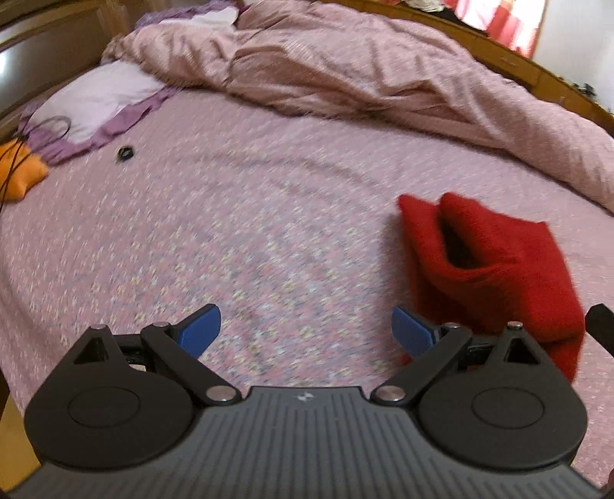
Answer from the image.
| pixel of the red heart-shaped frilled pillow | Not visible |
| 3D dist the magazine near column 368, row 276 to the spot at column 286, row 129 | Not visible |
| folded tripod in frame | No |
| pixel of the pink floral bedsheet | column 250, row 238 |
